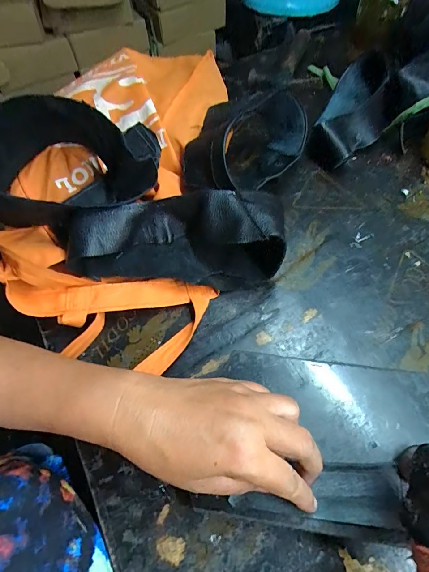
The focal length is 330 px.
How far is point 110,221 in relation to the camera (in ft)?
1.143

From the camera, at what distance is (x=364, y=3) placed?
60.3 cm

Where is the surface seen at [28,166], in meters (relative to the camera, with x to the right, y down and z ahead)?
(-0.237, -0.153, 0.424)

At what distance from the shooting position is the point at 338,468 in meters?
0.260

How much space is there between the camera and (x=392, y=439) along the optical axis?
27.1 centimetres

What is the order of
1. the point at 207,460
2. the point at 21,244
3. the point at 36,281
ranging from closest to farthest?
the point at 207,460
the point at 36,281
the point at 21,244

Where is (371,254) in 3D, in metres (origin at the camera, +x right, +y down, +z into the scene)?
(0.186, -0.037, 0.392)

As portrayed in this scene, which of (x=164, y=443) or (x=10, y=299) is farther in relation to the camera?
(x=10, y=299)

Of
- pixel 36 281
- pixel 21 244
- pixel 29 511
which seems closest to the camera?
pixel 29 511

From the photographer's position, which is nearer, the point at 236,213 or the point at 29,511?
the point at 29,511

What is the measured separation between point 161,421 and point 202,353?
128 millimetres

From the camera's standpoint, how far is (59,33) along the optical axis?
0.830 metres

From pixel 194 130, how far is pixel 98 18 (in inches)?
24.23

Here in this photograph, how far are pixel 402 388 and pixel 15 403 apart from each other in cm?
30.8

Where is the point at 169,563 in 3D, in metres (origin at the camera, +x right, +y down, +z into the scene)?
(-0.034, 0.211, 0.253)

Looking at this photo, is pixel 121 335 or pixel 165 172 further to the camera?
pixel 165 172

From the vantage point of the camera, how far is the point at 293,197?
44.7 cm

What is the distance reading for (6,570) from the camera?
0.187 metres

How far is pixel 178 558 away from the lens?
254mm

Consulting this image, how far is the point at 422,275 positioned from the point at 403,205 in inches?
4.30

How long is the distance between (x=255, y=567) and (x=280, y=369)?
0.149 meters

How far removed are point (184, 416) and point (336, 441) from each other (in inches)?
5.40

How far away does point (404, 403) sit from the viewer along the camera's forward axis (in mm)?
284
